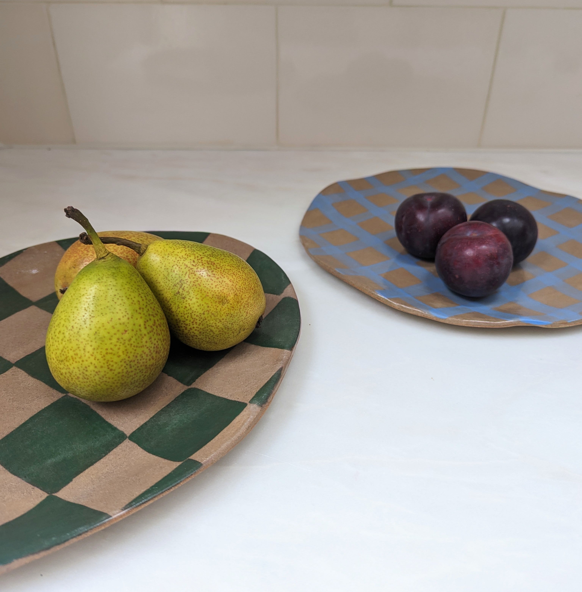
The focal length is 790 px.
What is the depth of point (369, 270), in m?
0.574
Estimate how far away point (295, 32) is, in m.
0.762
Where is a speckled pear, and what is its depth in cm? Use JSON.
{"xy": [106, 329], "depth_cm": 42.2}
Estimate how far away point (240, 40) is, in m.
0.769
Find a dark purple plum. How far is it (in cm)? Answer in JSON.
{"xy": [473, 258], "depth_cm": 51.7}
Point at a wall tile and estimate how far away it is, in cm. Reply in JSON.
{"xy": [169, 73], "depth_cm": 78.8}
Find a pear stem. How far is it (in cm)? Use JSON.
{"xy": [115, 241], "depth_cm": 46.5}
